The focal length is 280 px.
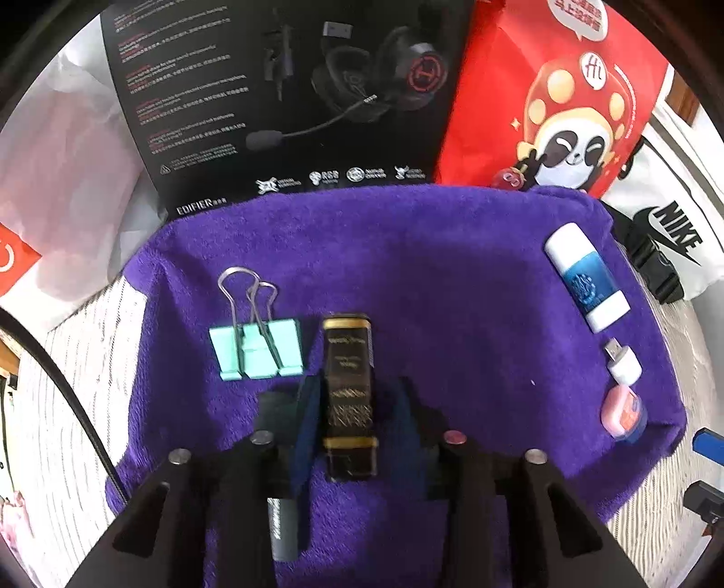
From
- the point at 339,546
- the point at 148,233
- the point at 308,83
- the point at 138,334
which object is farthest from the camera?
the point at 148,233

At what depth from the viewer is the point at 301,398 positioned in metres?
0.10

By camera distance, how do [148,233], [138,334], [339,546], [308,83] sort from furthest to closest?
[148,233], [138,334], [308,83], [339,546]

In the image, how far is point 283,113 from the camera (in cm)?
12.8

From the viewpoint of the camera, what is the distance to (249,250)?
5.67 inches

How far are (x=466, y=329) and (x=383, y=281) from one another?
5.4cm

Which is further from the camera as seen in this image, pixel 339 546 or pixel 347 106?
pixel 347 106

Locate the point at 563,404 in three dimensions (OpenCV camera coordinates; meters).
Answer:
(0.123, 0.054, 0.126)

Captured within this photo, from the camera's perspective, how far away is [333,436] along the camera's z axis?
10.9cm

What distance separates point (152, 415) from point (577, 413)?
0.740ft

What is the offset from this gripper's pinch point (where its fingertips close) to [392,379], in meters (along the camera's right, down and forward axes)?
(0.017, -0.003, 0.001)

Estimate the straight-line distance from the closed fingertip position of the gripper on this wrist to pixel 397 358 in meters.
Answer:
0.03

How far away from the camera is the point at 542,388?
5.14 inches

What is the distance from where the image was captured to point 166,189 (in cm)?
14.5

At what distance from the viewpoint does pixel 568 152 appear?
0.15 m

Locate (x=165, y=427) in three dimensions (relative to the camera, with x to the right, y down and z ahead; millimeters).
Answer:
(-83, 49, 92)

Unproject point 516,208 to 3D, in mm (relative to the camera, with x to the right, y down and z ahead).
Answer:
(111, -74, 161)

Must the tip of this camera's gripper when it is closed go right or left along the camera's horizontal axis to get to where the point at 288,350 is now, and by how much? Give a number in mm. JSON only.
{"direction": "left", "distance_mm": 31}

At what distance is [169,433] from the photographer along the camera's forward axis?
3.60 inches

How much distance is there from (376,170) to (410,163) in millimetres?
26

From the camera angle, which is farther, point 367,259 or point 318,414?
point 367,259

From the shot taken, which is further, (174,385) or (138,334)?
(138,334)

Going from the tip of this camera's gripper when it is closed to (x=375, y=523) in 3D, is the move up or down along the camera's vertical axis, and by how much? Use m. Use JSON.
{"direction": "down", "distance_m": 0.059}

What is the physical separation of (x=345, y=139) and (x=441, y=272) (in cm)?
10.5

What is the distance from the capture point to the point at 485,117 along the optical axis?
0.443 feet

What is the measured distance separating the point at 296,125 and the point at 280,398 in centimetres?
15.3

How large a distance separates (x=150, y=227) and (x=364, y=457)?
8.50 inches
